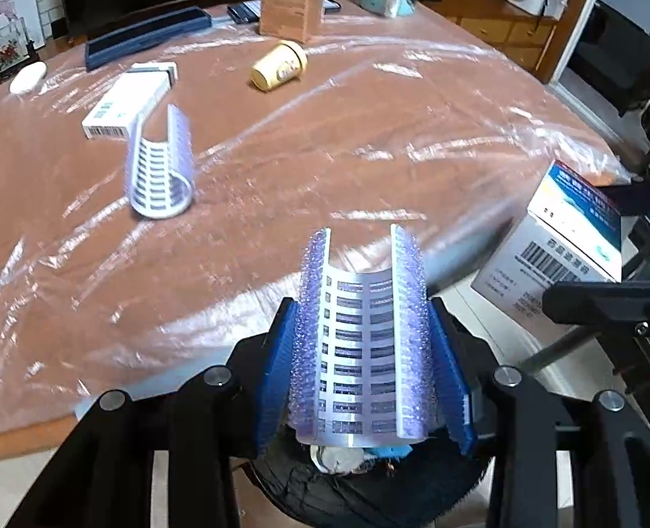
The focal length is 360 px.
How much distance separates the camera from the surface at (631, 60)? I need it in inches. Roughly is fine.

72 inches.

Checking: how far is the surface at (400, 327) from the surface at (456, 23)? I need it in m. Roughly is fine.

1.83 meters.

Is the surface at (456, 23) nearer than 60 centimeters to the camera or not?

No.

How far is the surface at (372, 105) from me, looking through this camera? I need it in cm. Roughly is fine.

28 centimeters.

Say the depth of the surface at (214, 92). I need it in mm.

275 millimeters.

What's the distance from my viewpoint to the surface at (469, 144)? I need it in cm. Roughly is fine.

26 centimeters.

